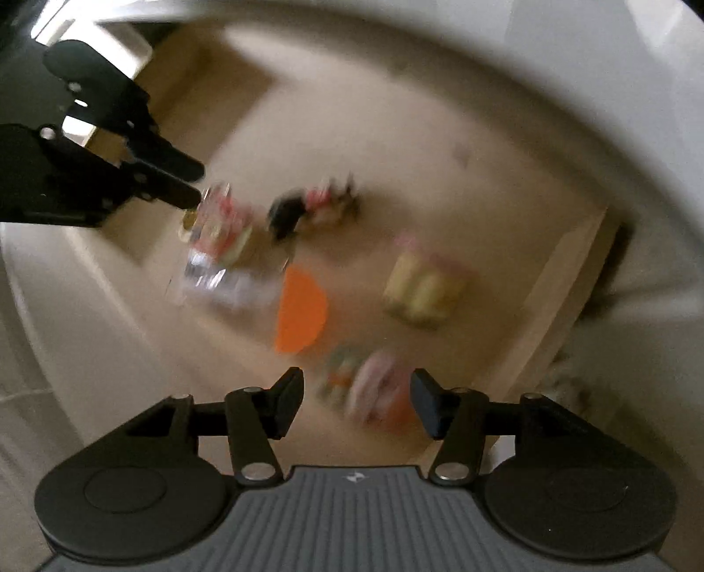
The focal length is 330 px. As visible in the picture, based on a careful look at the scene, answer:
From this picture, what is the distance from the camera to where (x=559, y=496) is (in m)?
0.042

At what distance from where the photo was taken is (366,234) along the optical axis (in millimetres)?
238

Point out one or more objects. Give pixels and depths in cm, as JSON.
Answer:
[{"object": "beige floor", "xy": [396, 145], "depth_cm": 23.3}]

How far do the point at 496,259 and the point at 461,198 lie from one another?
0.052 metres

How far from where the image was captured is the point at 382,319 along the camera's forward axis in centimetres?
23.4

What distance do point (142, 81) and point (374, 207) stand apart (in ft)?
0.955

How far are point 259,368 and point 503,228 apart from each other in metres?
0.217

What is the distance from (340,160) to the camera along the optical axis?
0.791 ft

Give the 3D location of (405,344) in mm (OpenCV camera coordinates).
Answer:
(34, 33, 230)

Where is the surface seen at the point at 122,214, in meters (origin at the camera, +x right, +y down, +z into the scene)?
(-0.262, -0.093, 0.284)

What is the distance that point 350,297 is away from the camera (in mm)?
239

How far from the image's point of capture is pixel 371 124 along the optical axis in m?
0.237

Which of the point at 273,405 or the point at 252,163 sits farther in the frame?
the point at 252,163

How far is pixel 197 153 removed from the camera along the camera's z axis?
0.877ft

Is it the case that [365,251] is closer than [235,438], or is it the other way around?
[235,438]

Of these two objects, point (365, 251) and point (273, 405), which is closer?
point (273, 405)

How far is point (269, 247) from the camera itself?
251 millimetres

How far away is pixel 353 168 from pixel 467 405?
0.205 meters
